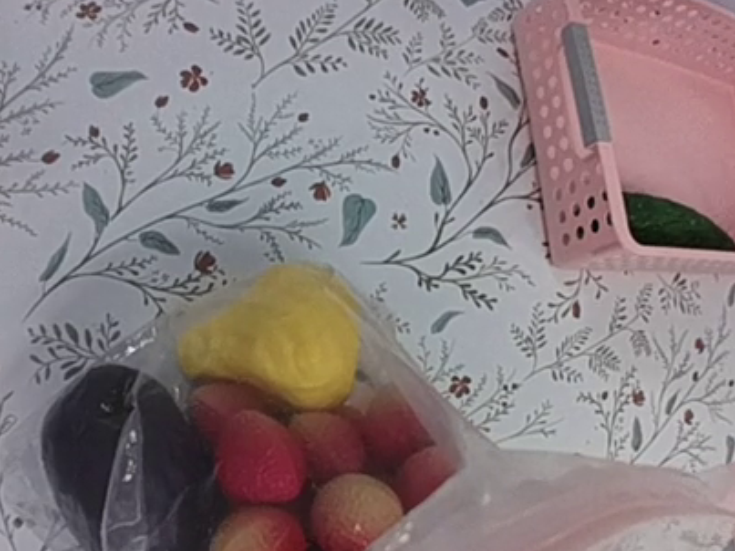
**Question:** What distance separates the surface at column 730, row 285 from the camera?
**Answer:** 46 centimeters

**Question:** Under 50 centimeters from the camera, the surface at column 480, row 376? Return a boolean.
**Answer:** true

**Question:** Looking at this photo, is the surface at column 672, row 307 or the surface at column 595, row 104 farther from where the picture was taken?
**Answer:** the surface at column 672, row 307

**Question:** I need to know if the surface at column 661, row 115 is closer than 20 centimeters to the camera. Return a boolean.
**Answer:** false

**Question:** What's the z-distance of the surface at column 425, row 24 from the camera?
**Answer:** 40 centimeters

